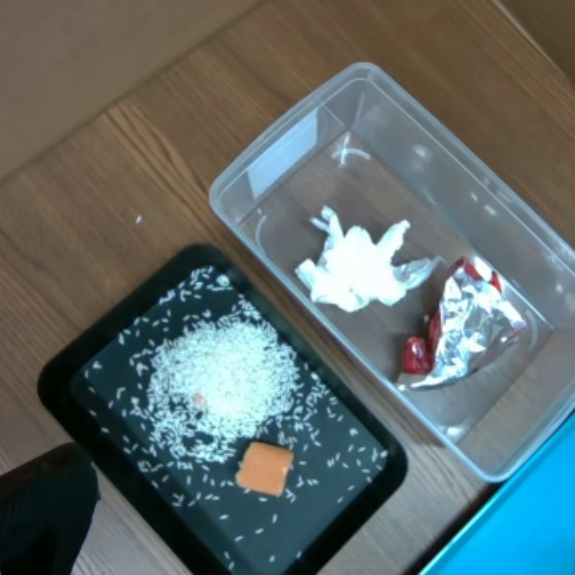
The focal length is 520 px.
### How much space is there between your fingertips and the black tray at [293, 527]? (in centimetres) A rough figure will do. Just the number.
39

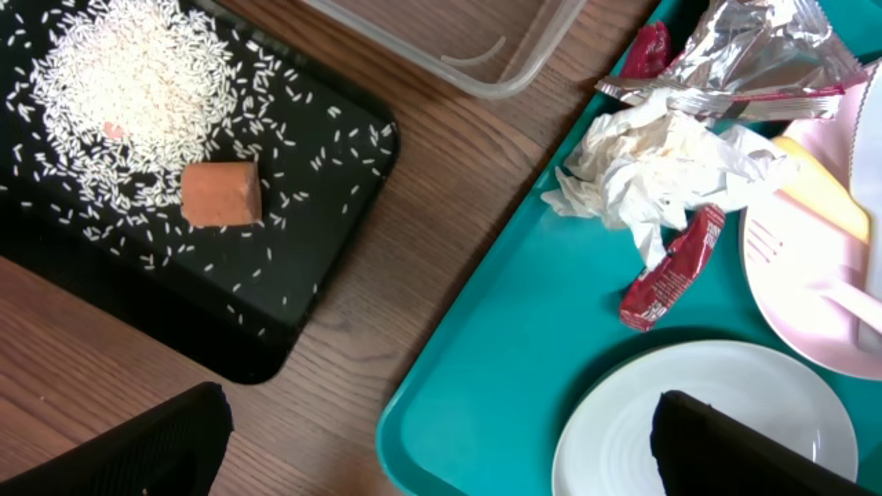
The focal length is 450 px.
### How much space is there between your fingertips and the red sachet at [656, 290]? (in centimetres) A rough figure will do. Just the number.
21

